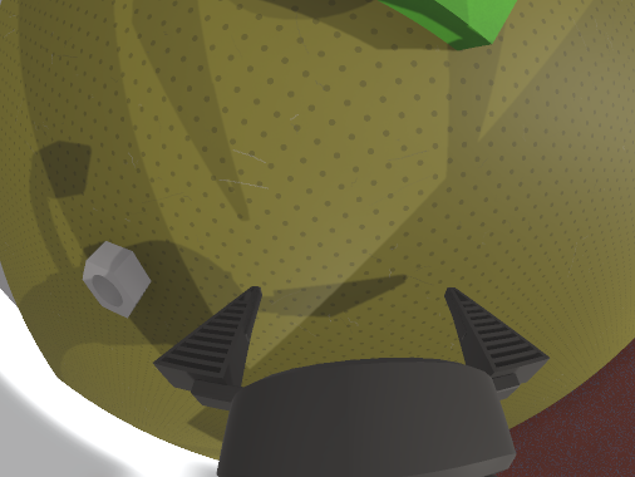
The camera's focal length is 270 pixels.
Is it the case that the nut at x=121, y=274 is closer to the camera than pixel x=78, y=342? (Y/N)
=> Y
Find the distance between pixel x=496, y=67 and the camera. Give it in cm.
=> 7.1 cm
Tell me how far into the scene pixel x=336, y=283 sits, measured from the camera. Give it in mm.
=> 131 mm
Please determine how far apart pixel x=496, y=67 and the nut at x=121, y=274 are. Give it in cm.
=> 20.0 cm
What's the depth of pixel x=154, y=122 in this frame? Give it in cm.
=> 9.1 cm
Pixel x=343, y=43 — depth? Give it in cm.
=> 7.4 cm
